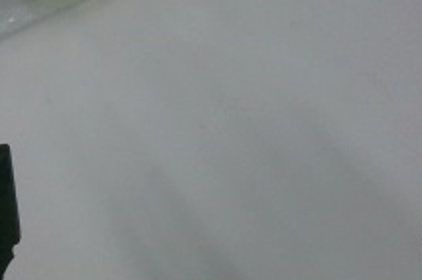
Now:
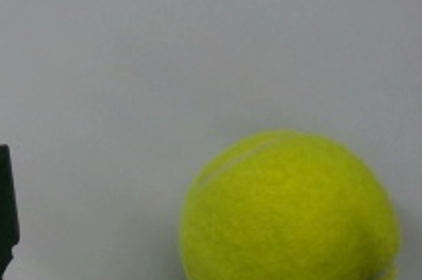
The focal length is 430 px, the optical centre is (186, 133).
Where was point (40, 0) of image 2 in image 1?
[314, 131]
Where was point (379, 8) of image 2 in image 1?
out of view
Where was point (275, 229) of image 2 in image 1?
out of view
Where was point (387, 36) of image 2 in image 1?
out of view
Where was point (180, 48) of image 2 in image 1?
out of view
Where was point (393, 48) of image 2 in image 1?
out of view
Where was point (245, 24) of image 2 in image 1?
out of view
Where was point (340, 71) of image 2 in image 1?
out of view
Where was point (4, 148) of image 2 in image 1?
on the gripper
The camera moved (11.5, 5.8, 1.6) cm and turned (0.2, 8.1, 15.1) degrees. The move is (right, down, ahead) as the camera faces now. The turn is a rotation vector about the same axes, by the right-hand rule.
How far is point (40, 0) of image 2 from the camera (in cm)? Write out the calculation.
Match in image 1: (314, 131)
Lens distortion: small
With the camera's turn undone = (314, 131) rotated by (-0.2, -8.1, -15.1) degrees = (246, 108)
Shift in x = 246 − 40 = 206 px
Pixels from centre = 246 − 186 = 60 px
Depth = (focal length × move right − pixels from centre × move ahead) ÷ shift = (430 × 11.5 − 60 × 1.6) ÷ 206 = (4945 − 96) ÷ 206 = 4849 ÷ 206 = 23.5 cm
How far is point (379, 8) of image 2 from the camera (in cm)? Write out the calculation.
Match in image 1: out of view, so can't triangulate
Estimated depth ≈ 23.1 cm
